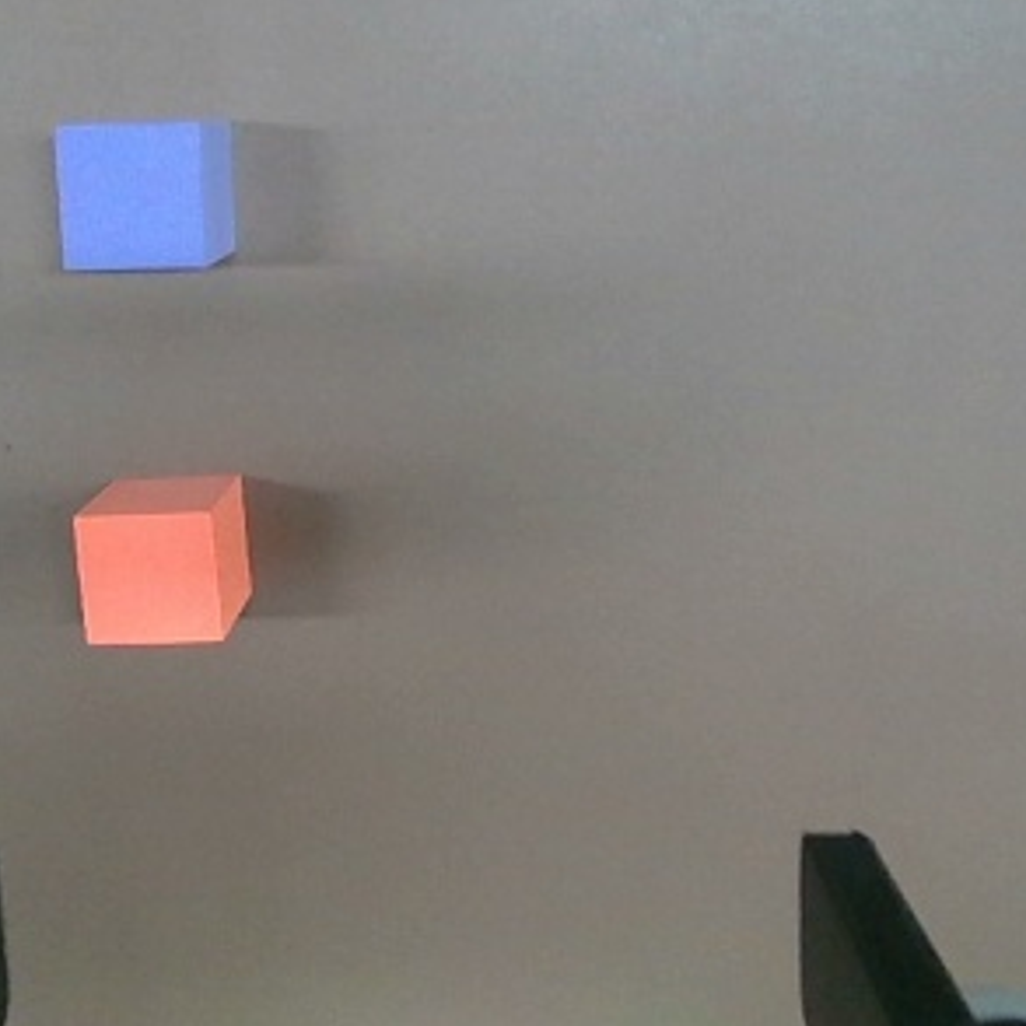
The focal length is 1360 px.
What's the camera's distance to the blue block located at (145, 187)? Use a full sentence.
Judging by eye, the blue block located at (145, 187) is 56.0 cm from the camera.
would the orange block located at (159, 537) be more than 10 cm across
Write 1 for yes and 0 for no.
0
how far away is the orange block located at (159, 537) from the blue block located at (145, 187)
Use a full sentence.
The vector from the blue block located at (145, 187) to the orange block located at (159, 537) has a length of 15.3 cm.
